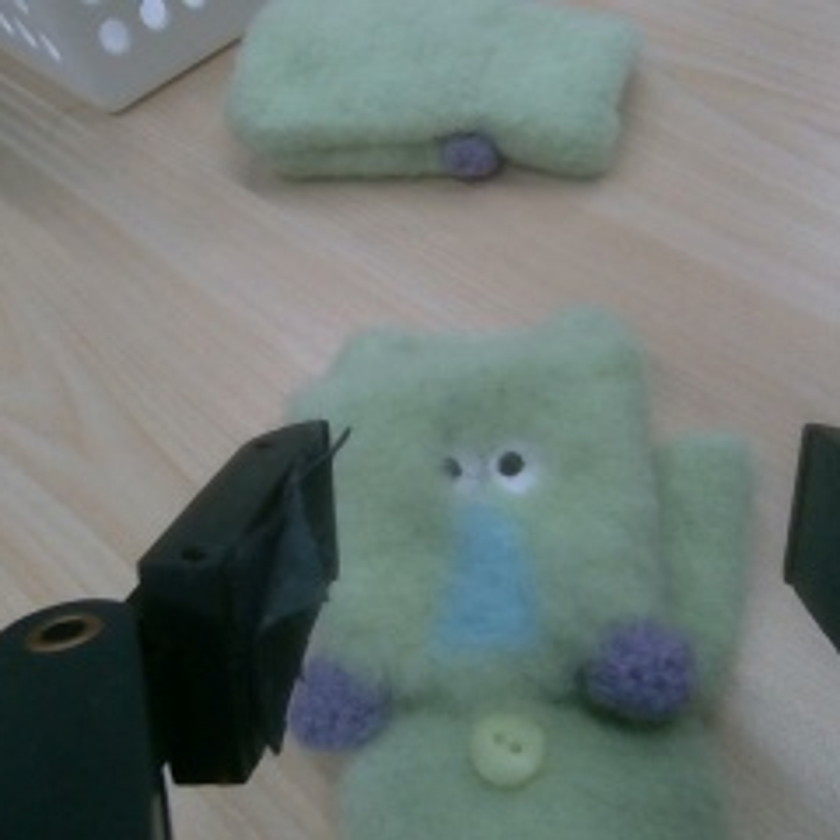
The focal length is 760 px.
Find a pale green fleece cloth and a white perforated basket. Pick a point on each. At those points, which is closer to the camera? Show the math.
Pale green fleece cloth: pixel (372, 78), depth ≈ 20.6 cm
White perforated basket: pixel (110, 43), depth ≈ 22.9 cm
Comparison: 20.6 < 22.9
Answer: pale green fleece cloth
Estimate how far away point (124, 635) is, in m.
0.06
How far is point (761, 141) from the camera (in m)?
0.20
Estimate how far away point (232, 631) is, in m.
0.07
